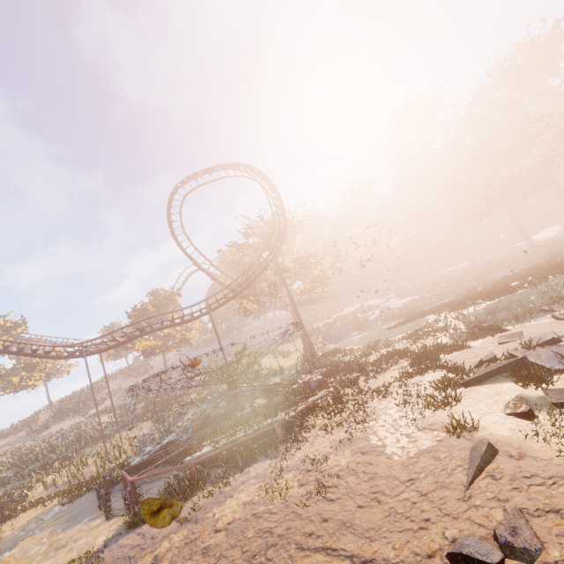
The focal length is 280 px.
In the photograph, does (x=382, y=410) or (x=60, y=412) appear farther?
(x=60, y=412)

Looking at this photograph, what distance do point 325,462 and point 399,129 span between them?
72.5 m

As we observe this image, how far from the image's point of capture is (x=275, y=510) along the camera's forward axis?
5.95 meters

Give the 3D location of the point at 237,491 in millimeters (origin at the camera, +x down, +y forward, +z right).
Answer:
(5645, 7605, -1200)

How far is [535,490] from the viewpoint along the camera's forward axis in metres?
4.29

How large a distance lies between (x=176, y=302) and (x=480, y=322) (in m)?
39.7

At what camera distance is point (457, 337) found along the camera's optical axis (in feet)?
51.9

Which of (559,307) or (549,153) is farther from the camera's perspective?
(549,153)

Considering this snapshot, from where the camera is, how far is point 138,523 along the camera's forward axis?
8117 millimetres

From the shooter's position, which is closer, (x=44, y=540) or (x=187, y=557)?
(x=187, y=557)

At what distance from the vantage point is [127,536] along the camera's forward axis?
24.9 ft

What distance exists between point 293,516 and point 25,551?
11.9 m

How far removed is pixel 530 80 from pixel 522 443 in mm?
69722

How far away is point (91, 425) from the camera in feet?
126

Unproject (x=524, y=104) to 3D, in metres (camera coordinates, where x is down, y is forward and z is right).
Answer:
(-43.53, 69.12, 59.51)

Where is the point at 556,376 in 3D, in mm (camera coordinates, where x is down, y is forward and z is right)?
(2506, 7461, 7263)

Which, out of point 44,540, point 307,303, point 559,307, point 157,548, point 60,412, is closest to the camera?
point 157,548

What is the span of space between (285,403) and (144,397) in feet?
125

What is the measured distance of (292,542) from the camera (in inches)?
196

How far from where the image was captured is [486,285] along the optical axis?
101 feet

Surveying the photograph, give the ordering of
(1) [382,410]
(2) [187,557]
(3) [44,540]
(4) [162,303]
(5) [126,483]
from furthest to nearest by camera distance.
(4) [162,303] > (5) [126,483] > (3) [44,540] > (1) [382,410] > (2) [187,557]

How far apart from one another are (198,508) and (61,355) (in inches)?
908

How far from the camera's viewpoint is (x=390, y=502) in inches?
209
